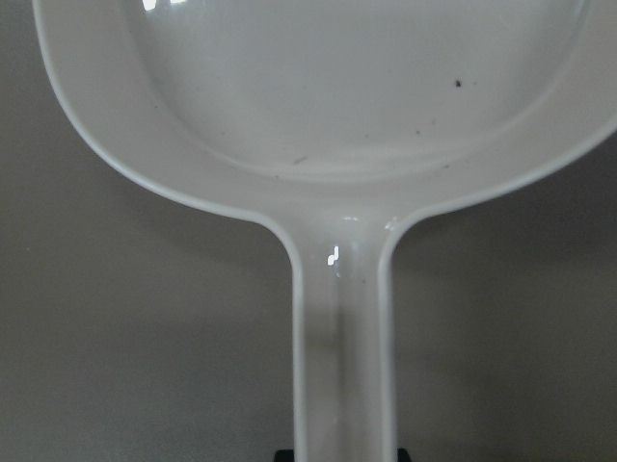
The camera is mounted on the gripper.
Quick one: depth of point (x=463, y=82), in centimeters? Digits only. 19.5
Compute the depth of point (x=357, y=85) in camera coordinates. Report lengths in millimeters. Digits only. 202
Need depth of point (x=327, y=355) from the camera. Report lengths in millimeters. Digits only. 158
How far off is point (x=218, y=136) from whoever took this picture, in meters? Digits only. 0.207
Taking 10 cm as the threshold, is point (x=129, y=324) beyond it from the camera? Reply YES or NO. YES
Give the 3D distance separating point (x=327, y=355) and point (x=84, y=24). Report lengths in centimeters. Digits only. 17.1
